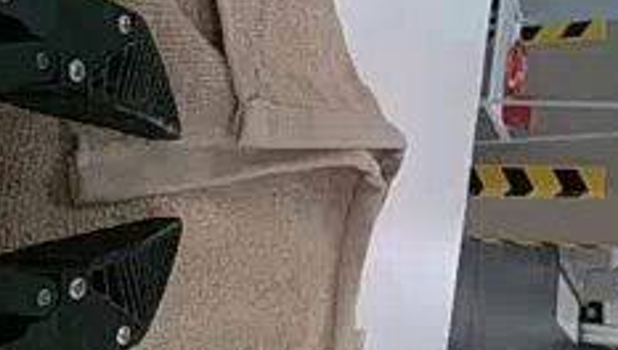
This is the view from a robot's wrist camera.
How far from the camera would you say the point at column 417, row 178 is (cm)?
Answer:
43.1 cm
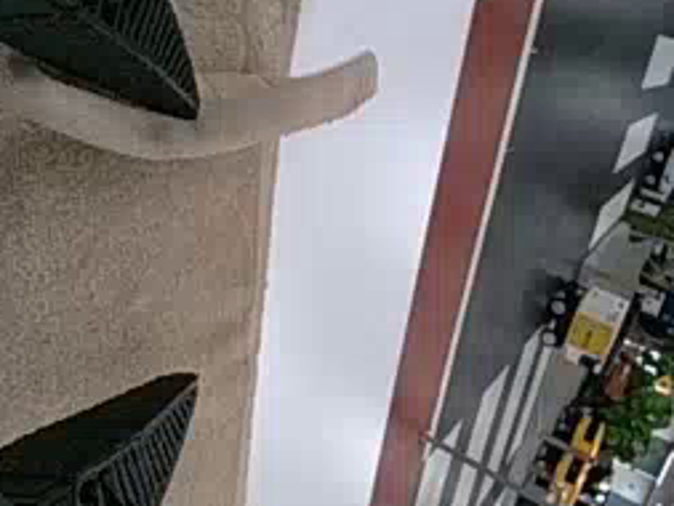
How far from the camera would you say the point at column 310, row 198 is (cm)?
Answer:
33.9 cm
